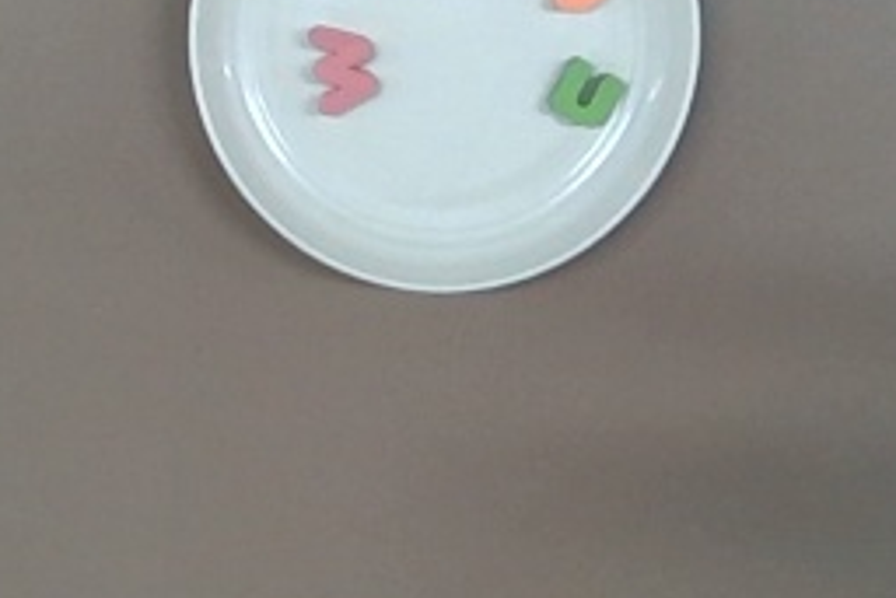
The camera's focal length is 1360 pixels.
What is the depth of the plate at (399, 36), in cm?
53.0
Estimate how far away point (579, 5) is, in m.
0.540
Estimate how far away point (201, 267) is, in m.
0.567
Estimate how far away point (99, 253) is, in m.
0.565
